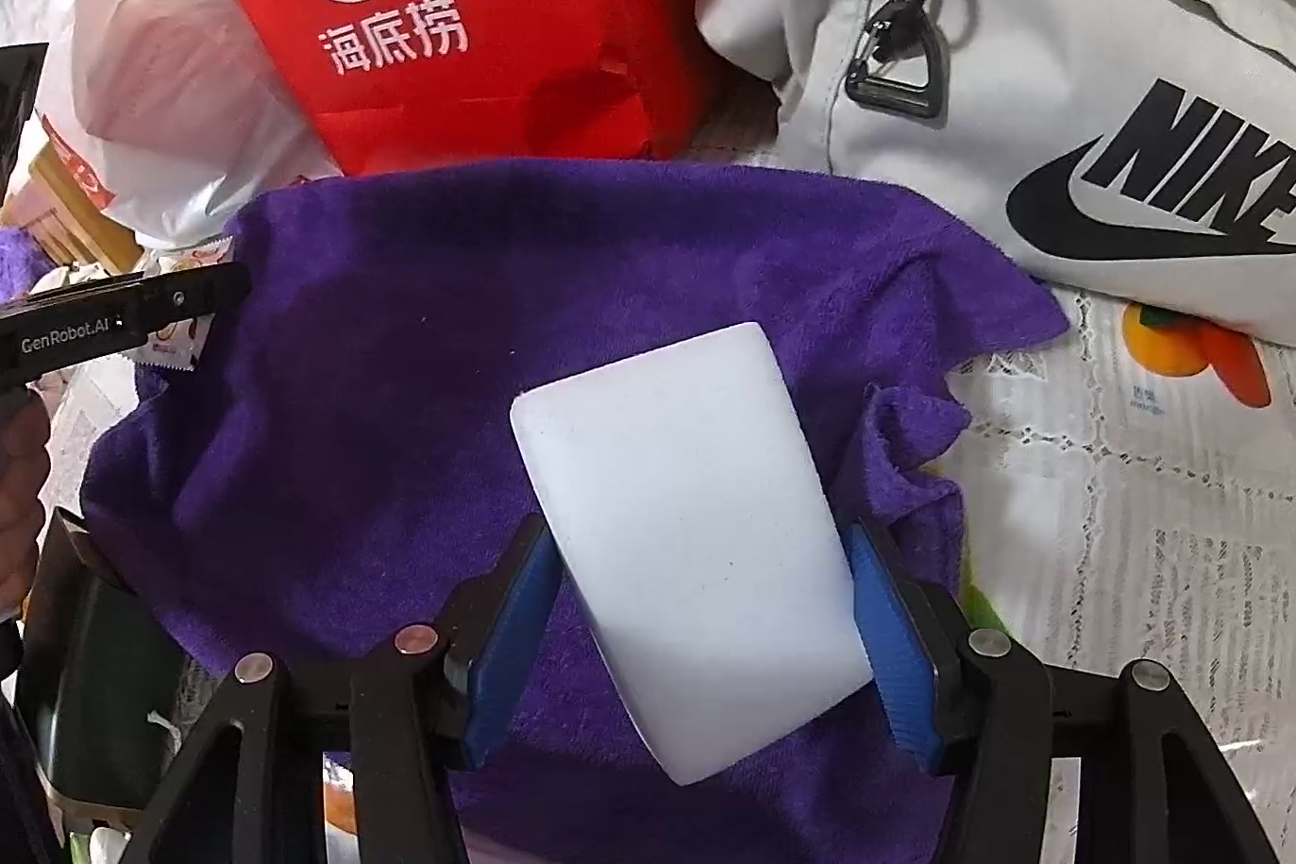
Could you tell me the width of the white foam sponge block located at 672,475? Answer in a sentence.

The estimated width of the white foam sponge block located at 672,475 is 4.9 cm.

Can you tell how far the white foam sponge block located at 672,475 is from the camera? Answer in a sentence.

Looking through the camera, the white foam sponge block located at 672,475 is about 10.4 cm away.

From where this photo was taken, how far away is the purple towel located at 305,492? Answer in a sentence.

From the viewpoint of this photo, the purple towel located at 305,492 is 18.1 cm away.

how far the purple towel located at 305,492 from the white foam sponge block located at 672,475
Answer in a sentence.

In the real scene, the purple towel located at 305,492 and the white foam sponge block located at 672,475 are separated by 16.7 cm, point to point.

